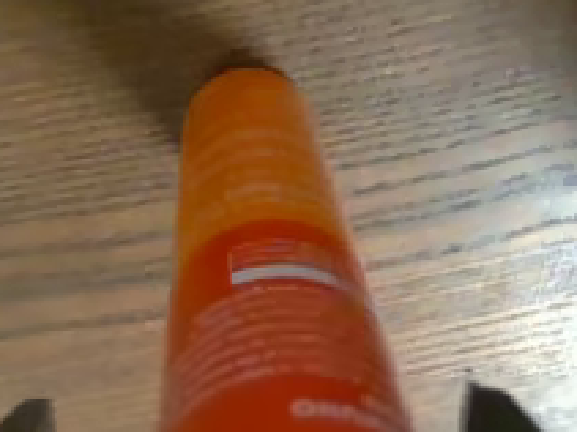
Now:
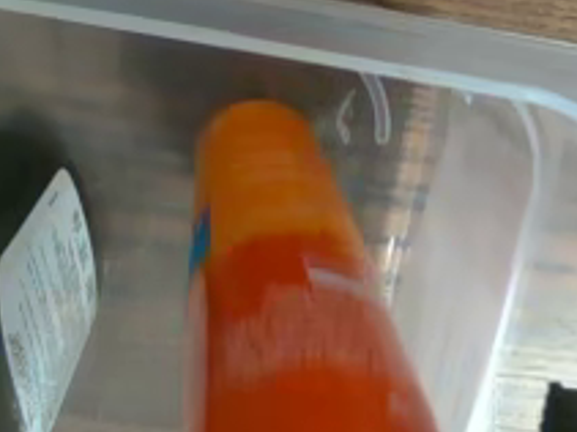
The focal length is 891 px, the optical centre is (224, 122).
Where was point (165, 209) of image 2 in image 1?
out of view
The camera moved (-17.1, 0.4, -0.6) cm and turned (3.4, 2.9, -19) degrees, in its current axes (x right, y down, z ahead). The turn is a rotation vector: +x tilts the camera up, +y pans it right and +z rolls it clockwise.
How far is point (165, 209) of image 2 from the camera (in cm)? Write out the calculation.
Same point in image 1: out of view, so can't triangulate
Depth ≈ 20.3 cm
